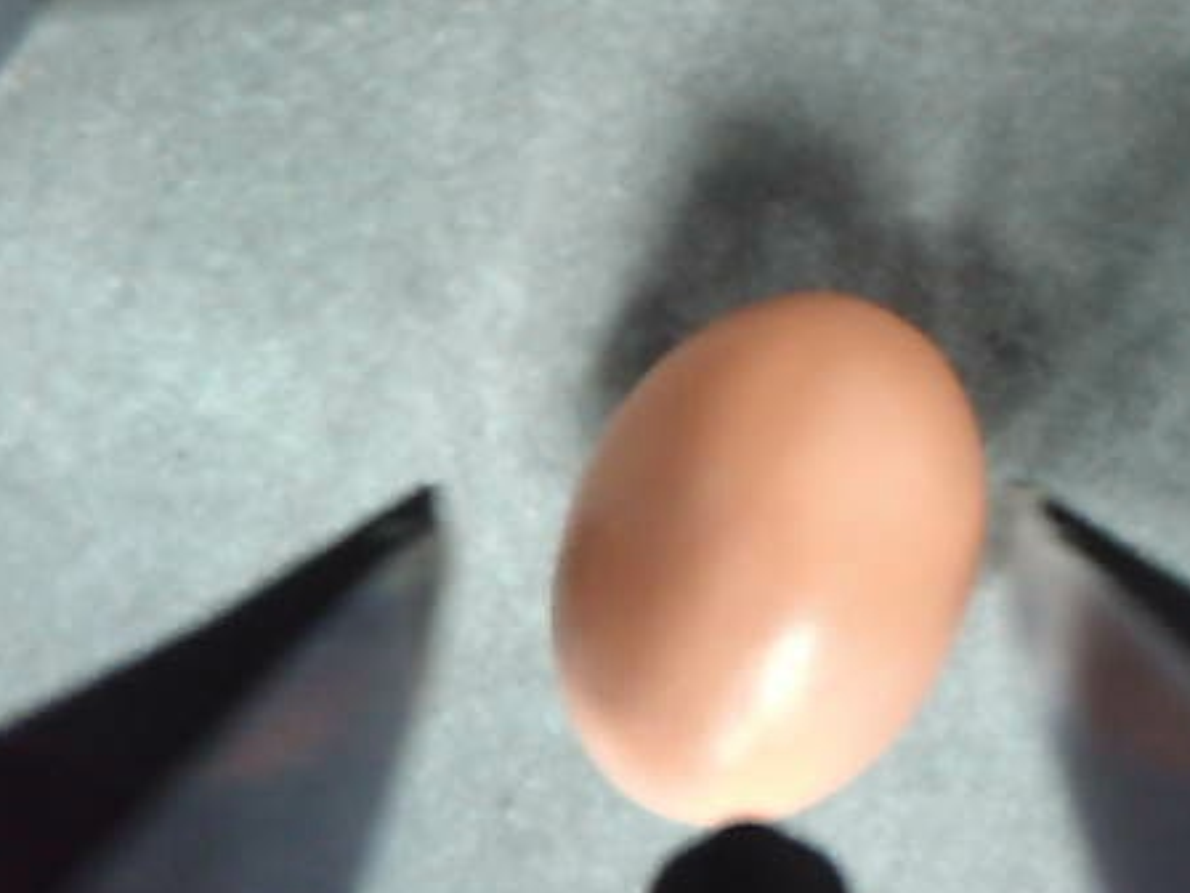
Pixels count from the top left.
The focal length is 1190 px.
<question>The egg: how wide? A rough figure will do.</question>
<answer>0.04 metres</answer>
<question>How far does the egg lie from the point of view of this shot? A rough figure will do.</question>
<answer>0.12 metres</answer>
